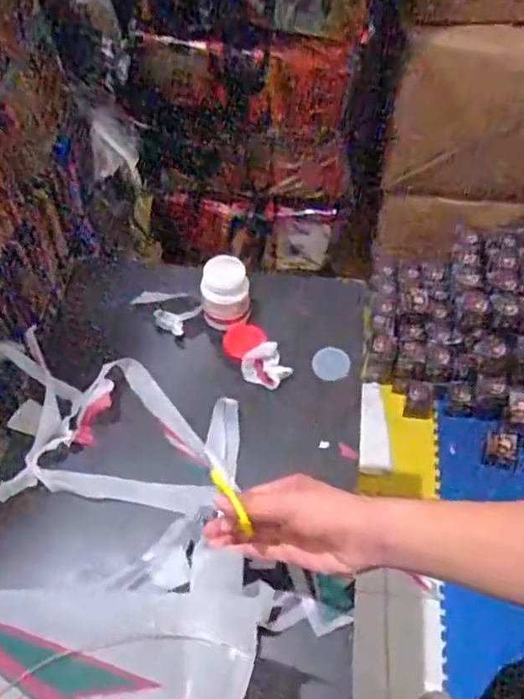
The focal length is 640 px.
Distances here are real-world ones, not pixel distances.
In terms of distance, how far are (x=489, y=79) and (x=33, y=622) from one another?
118.0 cm

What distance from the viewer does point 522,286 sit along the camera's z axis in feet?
4.56

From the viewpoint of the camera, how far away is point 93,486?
685 mm

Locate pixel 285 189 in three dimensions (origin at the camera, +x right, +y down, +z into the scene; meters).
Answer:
(0.049, -0.341, 1.375)

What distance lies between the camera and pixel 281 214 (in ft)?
4.66

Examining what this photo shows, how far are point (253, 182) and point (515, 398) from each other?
0.74 m

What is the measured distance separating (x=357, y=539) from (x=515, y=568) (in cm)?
11.7

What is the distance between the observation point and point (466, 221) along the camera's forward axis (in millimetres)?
1528

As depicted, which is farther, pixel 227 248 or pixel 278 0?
pixel 227 248

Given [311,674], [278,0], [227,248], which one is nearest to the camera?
[311,674]

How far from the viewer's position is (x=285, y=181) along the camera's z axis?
1.36 m

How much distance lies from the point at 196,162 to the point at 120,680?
3.555 ft

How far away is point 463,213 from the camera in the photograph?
1.52 m

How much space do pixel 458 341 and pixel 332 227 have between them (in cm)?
38.7

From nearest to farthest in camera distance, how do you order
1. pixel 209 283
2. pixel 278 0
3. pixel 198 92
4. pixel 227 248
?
1. pixel 209 283
2. pixel 278 0
3. pixel 198 92
4. pixel 227 248

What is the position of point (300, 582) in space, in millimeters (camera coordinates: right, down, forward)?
(37, 229, 627)

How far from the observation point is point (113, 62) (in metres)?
1.25

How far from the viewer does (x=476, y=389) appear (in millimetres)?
1447

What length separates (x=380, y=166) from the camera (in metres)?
1.43

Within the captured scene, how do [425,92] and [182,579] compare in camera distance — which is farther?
[425,92]

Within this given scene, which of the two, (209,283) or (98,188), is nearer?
(209,283)

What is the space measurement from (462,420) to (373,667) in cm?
56.1

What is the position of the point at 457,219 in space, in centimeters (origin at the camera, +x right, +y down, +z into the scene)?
(46.0, -30.5, 153.1)
